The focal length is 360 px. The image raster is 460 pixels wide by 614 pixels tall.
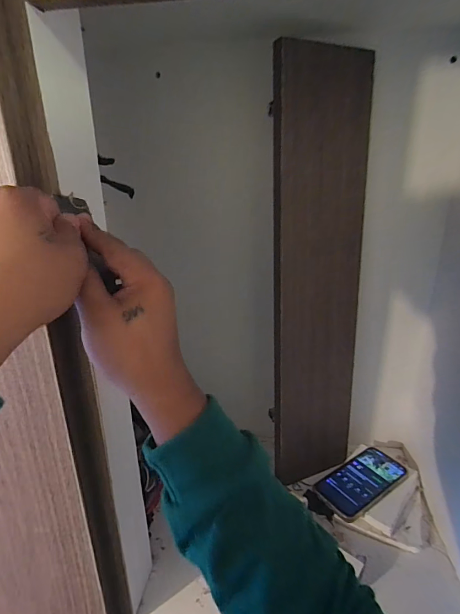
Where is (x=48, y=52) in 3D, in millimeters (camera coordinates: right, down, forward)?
(-147, -206, 292)

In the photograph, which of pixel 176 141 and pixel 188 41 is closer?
pixel 188 41

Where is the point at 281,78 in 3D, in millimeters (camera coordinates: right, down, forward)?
(66, -290, 458)

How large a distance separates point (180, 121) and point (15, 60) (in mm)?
384

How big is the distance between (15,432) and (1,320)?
20.2cm

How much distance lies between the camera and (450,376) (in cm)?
54.4

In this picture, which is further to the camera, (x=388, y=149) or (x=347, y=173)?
(x=388, y=149)

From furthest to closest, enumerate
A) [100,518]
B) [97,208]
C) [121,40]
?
[121,40]
[100,518]
[97,208]

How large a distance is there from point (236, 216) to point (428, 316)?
1.218 feet

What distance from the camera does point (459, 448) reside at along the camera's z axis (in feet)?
1.71

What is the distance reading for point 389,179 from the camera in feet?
1.97

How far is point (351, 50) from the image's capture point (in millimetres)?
480

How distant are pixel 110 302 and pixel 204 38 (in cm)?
48.4

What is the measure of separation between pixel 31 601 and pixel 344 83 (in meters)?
0.77

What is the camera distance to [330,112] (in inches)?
19.69

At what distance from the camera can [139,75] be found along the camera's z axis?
1.832 ft

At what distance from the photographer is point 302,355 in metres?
0.59

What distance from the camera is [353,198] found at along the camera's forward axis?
0.55 meters

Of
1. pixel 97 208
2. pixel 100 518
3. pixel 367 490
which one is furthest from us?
pixel 367 490

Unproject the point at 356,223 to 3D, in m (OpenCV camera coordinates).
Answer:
(0.197, -0.130, 0.562)

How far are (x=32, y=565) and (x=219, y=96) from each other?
678 mm

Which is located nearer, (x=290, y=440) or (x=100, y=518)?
(x=100, y=518)

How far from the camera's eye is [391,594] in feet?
1.63
